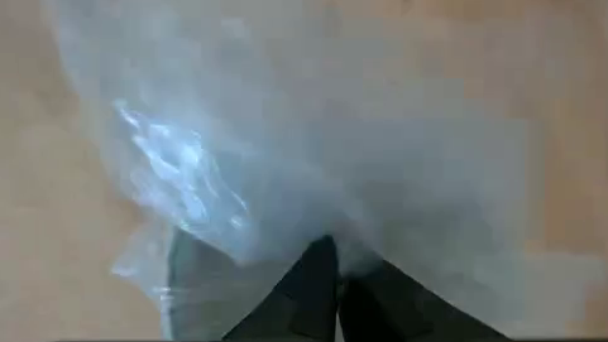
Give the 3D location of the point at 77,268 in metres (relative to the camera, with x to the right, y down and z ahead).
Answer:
(-0.104, 0.045, 0.186)

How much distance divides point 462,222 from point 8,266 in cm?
21.7

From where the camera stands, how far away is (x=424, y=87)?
200mm

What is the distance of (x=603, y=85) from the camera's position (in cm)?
20.7

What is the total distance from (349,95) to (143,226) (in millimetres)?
115

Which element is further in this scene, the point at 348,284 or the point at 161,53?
the point at 161,53

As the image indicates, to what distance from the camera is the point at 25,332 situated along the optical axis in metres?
0.184

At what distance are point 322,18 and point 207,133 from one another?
77 millimetres

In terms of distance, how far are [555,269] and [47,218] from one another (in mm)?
248

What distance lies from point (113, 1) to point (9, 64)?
0.055 m

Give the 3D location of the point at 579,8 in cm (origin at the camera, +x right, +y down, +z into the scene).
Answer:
(13.7, -8.1, 20.6)

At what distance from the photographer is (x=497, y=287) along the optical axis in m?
0.205

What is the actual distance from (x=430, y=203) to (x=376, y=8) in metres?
0.099

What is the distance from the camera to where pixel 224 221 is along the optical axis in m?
0.181

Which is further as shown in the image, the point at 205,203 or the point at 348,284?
the point at 205,203

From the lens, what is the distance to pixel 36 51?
0.188 m

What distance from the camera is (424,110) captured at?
0.200 meters

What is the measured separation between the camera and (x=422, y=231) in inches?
8.11

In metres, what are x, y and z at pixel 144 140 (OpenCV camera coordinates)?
(-0.073, -0.014, 0.189)

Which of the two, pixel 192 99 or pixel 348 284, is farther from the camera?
pixel 192 99

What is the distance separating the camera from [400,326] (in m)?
0.061
